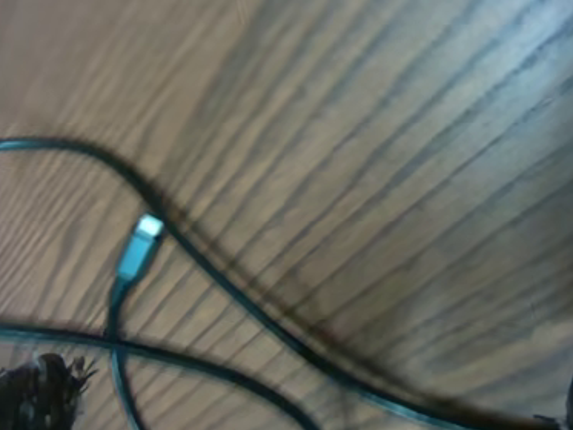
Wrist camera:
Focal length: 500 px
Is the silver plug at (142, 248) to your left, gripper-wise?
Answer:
yep
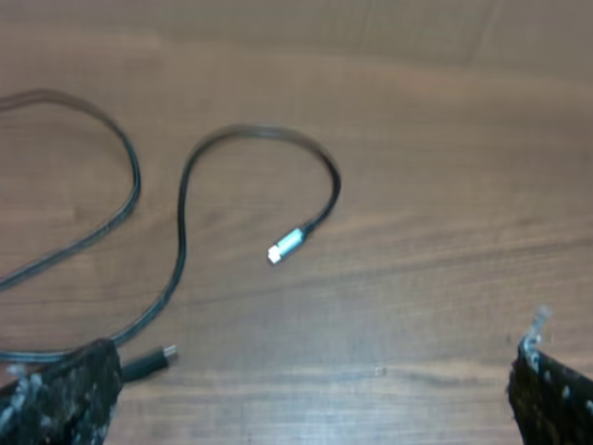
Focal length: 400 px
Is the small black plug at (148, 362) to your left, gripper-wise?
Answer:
yep
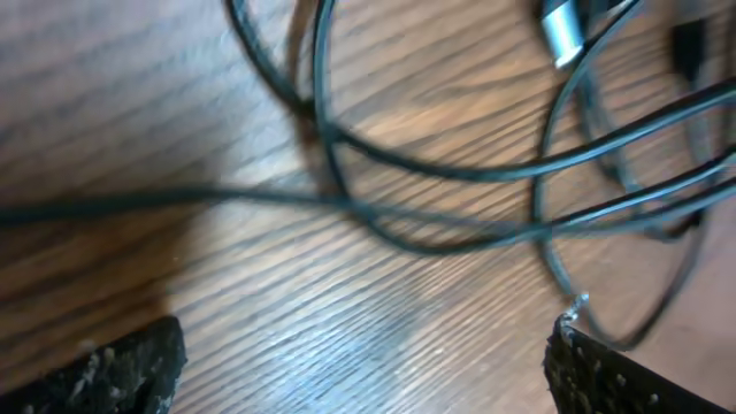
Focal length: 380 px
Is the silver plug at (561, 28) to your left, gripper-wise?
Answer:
nope
